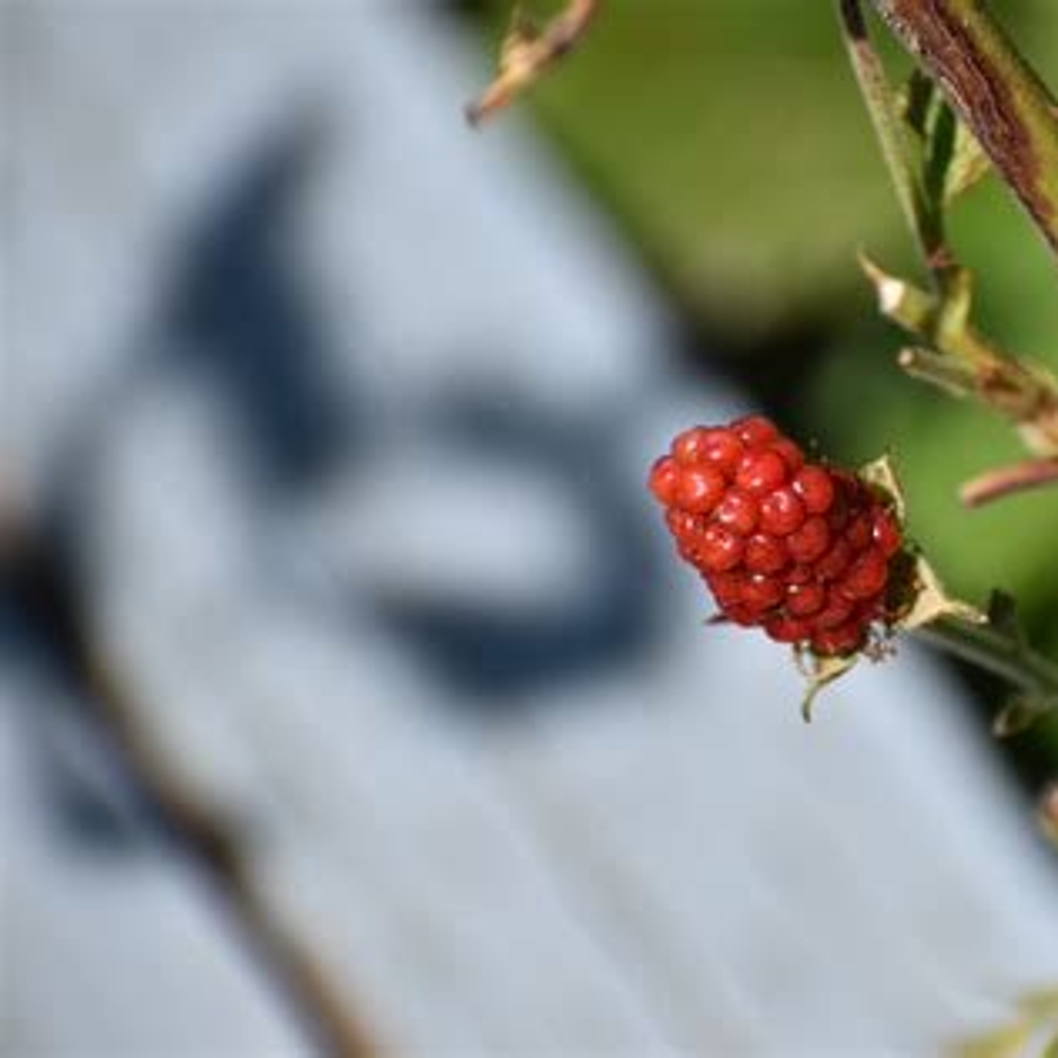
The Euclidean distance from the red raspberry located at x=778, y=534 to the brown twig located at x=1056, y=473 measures 3 centimetres.
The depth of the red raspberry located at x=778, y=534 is 20 centimetres.
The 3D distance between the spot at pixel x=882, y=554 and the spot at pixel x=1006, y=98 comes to 3 centimetres.
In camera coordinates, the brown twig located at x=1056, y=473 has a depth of 23 centimetres.
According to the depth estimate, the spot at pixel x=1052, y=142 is 20 centimetres from the camera.
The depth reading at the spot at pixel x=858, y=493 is 21 centimetres.
